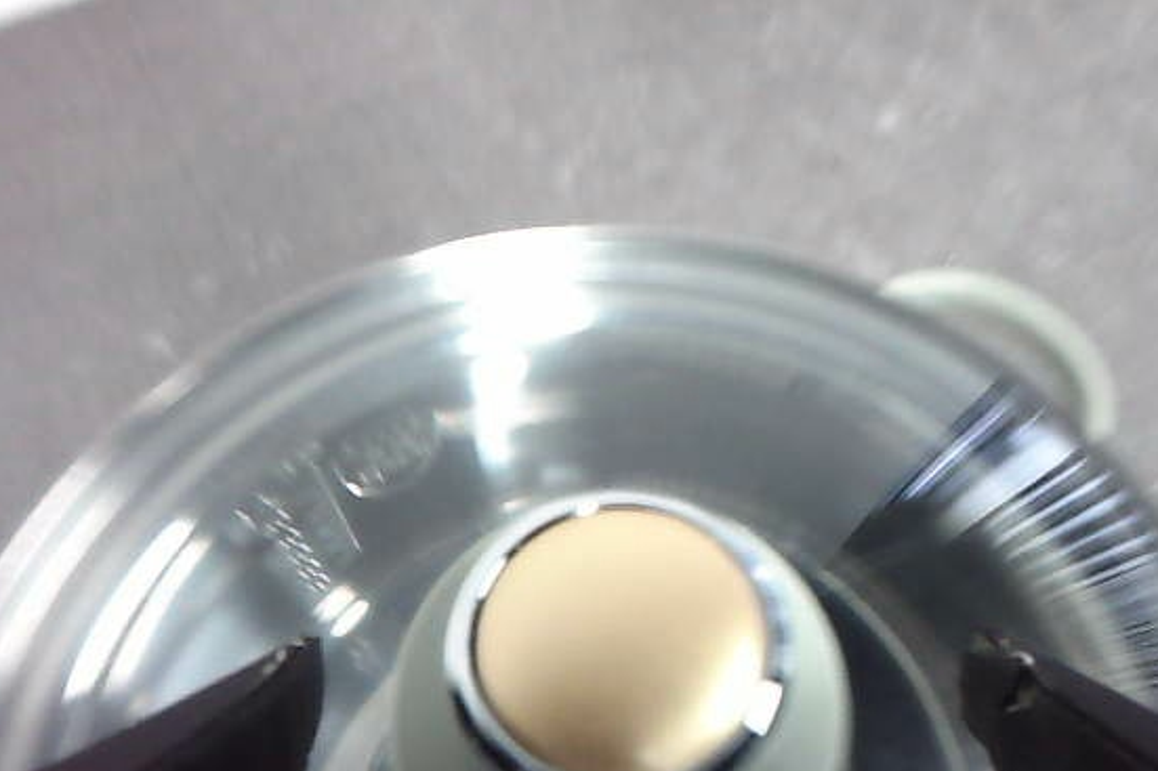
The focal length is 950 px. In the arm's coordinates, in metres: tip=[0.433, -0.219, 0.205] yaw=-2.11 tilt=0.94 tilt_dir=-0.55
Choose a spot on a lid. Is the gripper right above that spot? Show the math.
Lid: at (303, 480)
Spot straight below the gripper: (646, 662)
Offset right in the picture: about -0.076 m
Offset up in the picture: about 0.067 m
Picture right, in the arm's axes = (cos(yaw), sin(yaw)) = (cos(-2.11), sin(-2.11)) = (-0.513, -0.858)
Picture up, in the arm's axes = (-sin(yaw), cos(yaw)) = (0.858, -0.513)
Move = offset right * picture right + offset up * picture up = -0.076 * (-0.513, -0.858) + 0.067 * (0.858, -0.513) = (0.096, 0.031) m
New position = tip + move = (0.433, -0.219) + (0.096, 0.031) = (0.529, -0.188) m
Length of the move = sqrt(0.096^2 + 0.031^2) = 0.101 m
Lined up (within 0.02 m)? 0.101 >= 0.02, so no
